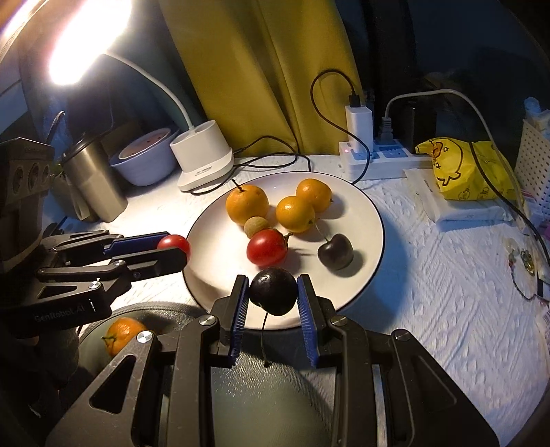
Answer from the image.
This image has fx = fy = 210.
Seen from the camera, of the small brown fruit at pixel [255, 224] and the orange at pixel [121, 334] the further one is the small brown fruit.
Seen from the camera, of the dark cherry at pixel [335, 255] and the grey bowl at pixel [275, 385] the further one is the dark cherry.
Seen from the camera, of the red tomato at pixel [267, 247] and the steel cup at pixel [92, 181] the further one is the steel cup.
Seen from the camera, of the white plate at pixel [364, 219] and pixel [232, 242] the further one is pixel [232, 242].
Seen from the camera, of pixel [282, 204] and pixel [261, 380] the further one is pixel [282, 204].
Seen from the camera, of pixel [252, 123] and pixel [403, 245] the further one is pixel [252, 123].
The depth of pixel [358, 128] is 22.6cm.
